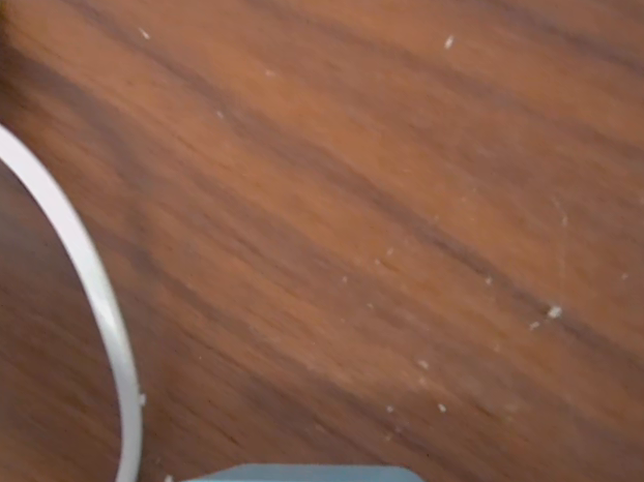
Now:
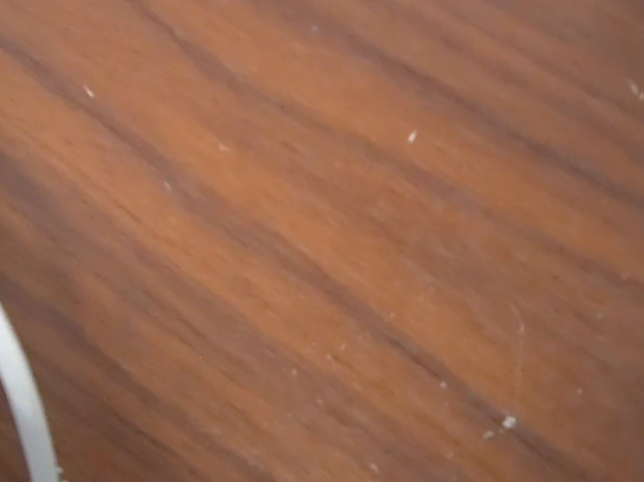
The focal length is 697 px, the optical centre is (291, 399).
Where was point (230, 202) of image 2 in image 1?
[278, 124]
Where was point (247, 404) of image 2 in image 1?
[302, 313]
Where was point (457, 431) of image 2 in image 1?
[503, 324]
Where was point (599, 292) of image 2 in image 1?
[642, 177]
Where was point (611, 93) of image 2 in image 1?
out of view
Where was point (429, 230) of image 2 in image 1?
[469, 132]
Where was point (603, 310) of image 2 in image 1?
out of view
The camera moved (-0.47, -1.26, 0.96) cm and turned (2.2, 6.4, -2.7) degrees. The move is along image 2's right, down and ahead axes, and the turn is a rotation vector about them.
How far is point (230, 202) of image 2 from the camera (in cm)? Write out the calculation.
Match in image 1: (278, 124)
Lens distortion: small, but non-square pixels can throw off triangulation
Depth ≈ 13.9 cm
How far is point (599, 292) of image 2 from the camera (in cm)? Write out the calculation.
Match in image 1: (642, 177)
Lens distortion: small, but non-square pixels can throw off triangulation
Depth ≈ 13.0 cm
